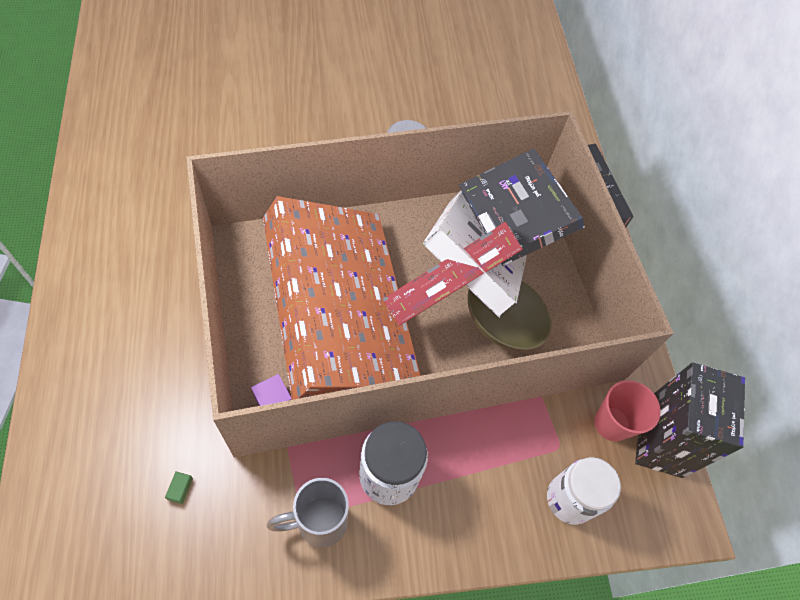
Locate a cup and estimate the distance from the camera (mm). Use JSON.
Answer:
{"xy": [627, 411], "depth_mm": 979}

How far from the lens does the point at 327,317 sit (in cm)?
90.2

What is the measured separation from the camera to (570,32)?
174.1 centimetres

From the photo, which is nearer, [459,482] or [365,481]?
[365,481]

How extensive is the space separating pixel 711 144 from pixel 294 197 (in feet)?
2.424

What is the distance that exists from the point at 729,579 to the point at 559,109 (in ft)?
4.356

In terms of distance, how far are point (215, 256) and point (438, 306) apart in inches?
14.57

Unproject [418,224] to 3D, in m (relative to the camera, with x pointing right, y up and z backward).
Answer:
(0.032, 0.130, -1.123)

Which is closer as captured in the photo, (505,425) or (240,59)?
(505,425)

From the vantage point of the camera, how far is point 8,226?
2.062 metres

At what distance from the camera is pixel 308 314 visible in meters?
0.887

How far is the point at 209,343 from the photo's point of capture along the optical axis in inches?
31.89

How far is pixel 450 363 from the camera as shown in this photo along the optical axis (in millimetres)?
1005

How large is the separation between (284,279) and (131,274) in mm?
287

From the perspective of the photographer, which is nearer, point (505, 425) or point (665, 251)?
point (505, 425)

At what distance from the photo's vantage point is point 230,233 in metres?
1.084

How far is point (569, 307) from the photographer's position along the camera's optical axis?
107.0 cm

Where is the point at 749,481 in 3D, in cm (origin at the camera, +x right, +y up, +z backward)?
(59.4, -30.9, -111.2)

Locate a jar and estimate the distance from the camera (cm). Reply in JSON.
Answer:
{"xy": [583, 491], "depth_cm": 82.4}
